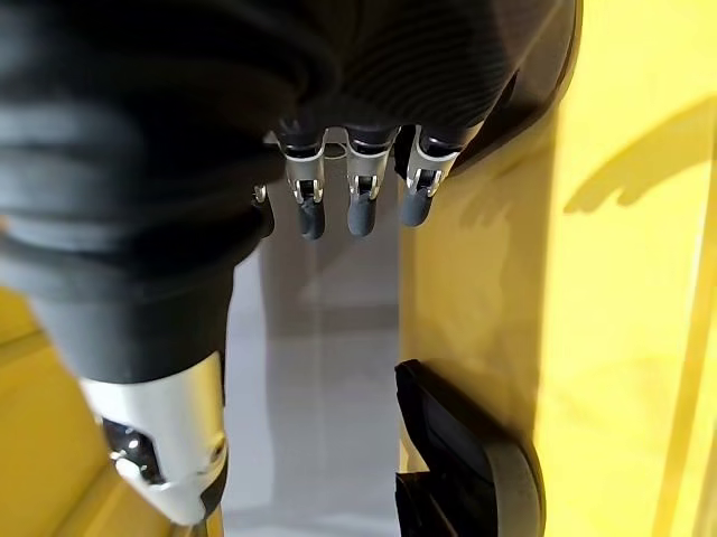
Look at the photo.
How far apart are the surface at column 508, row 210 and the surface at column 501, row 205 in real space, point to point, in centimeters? Approximately 1.0 cm.
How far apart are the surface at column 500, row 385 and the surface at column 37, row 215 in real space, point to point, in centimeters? Approximately 32.8 cm.
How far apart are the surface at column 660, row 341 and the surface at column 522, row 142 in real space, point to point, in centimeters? Approximately 15.8 cm.
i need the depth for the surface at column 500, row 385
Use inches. Approximately 12.0 in.
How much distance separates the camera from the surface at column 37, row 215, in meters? Approximately 0.047 m.
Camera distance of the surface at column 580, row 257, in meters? Approximately 0.212 m.
